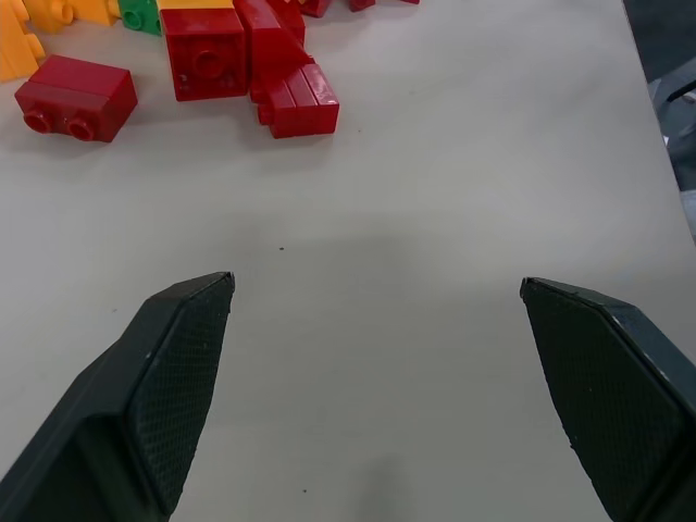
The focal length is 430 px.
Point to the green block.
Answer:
(137,16)

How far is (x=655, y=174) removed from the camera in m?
0.224

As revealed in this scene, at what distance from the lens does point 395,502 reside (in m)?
0.121

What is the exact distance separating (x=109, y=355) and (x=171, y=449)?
0.018m

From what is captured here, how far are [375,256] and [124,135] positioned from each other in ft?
0.394

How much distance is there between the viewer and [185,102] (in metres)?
0.199

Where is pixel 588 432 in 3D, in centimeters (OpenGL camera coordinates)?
(4.3, -3.0, -7.5)

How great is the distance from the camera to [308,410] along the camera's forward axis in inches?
4.93

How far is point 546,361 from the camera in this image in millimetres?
89

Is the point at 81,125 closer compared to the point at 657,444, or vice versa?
the point at 657,444

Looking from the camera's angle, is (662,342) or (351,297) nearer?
(662,342)

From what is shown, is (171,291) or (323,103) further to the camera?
(323,103)

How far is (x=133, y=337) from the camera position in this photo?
0.067 meters

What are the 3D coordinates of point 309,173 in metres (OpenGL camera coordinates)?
(-0.016, 0.038, -0.186)

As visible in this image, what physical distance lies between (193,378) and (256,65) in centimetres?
15.7

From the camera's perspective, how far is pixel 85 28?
21.9cm

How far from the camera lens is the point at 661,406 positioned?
0.060 metres

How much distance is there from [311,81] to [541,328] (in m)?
0.150
